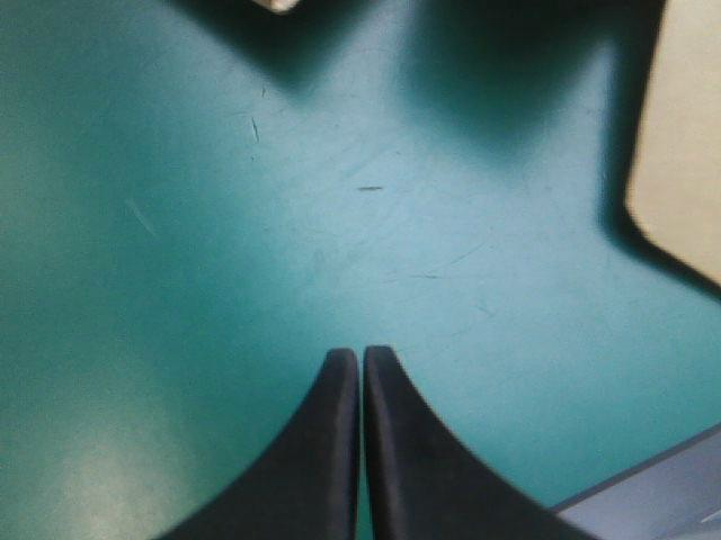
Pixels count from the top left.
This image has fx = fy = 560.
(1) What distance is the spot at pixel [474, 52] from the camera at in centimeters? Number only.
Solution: 23.3
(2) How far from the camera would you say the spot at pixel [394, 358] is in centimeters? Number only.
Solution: 11.0
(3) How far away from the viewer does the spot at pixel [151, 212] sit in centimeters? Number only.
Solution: 21.7
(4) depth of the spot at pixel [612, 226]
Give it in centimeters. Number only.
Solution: 21.9
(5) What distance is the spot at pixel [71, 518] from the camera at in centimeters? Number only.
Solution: 19.5
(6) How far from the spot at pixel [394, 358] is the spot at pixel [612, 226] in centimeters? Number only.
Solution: 14.6
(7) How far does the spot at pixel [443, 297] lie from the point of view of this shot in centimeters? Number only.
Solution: 21.3
